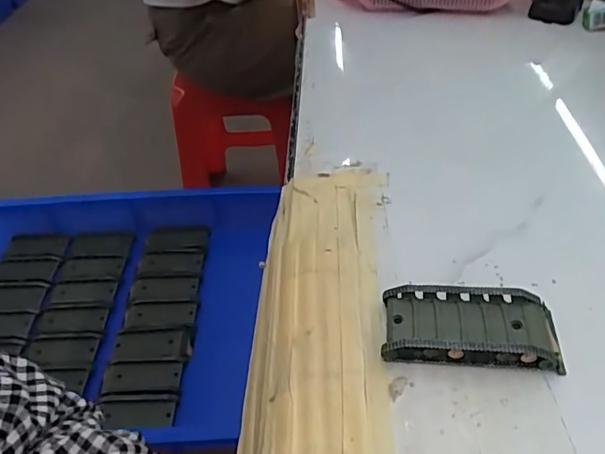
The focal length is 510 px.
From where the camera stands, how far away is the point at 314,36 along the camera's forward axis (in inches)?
22.60

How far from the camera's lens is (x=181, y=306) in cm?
67.6

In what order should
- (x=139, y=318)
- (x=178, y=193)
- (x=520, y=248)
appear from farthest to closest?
1. (x=178, y=193)
2. (x=139, y=318)
3. (x=520, y=248)

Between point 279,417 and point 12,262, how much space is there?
0.642 metres

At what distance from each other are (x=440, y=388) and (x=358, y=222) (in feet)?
0.435

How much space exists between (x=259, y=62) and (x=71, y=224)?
0.430 meters

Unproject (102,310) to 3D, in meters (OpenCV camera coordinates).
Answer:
(-0.263, 0.110, 0.682)

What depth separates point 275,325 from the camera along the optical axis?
0.305 m

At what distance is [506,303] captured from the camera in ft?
0.952

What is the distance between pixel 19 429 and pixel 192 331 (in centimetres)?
38.8

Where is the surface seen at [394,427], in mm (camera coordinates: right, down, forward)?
(47, 101, 255)

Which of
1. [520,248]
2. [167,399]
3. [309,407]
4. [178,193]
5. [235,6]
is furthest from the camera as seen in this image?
[235,6]

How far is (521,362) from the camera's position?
0.885 ft

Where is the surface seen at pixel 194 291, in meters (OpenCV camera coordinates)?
(-0.146, 0.088, 0.702)

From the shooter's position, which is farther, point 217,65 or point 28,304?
point 217,65

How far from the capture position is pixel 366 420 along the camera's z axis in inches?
10.13

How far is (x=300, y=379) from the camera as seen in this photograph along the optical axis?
10.77 inches

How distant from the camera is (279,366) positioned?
284 millimetres

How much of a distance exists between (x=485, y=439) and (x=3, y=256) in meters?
0.747

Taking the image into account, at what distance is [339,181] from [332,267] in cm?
9.4

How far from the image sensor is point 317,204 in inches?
15.09

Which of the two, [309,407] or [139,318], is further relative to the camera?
[139,318]

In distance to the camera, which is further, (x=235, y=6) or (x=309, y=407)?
(x=235, y=6)
